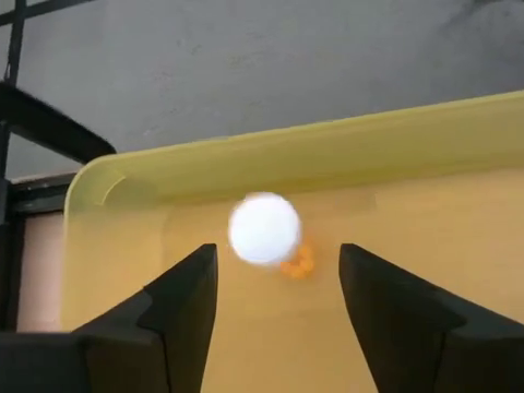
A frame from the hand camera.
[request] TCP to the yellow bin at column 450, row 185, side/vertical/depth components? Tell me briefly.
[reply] About 0.09 metres right, 0.00 metres up and 0.06 metres forward.
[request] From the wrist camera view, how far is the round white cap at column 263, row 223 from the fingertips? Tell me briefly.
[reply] Around 0.02 metres to the round white cap at column 263, row 223.
